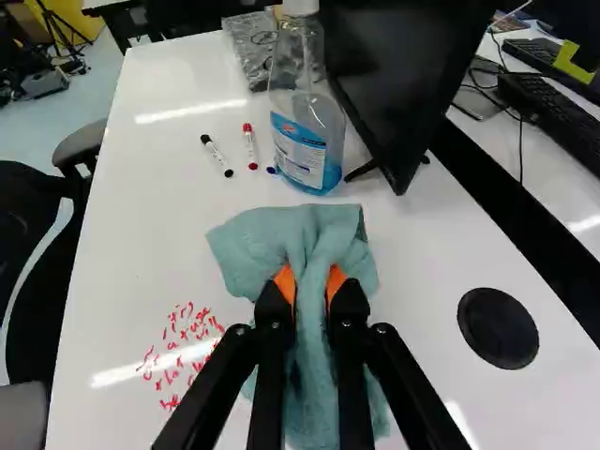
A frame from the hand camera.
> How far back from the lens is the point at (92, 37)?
271.7 centimetres
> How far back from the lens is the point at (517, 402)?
22.0 centimetres
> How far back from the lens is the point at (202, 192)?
37.4 centimetres
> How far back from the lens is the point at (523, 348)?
24.4 centimetres
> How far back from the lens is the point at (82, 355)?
25.3 centimetres
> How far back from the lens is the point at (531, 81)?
45.8 centimetres
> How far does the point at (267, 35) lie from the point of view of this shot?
61.3 centimetres
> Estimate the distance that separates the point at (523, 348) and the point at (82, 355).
50.3 centimetres
